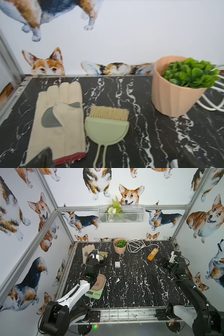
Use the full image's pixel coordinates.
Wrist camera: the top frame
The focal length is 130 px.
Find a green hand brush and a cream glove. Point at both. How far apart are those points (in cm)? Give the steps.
Green hand brush: at (107, 129), depth ≈ 33.7 cm
Cream glove: at (58, 122), depth ≈ 34.7 cm
Difference across the image ≈ 13.3 cm
Depth difference = 34.7 - 33.7 = 1.0 cm
Distance = √(difference across the image² + depth difference²) = √(13.3² + 1.0²) = 13.3 cm
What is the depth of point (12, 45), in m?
0.452
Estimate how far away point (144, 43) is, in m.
0.470
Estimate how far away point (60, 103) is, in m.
0.391
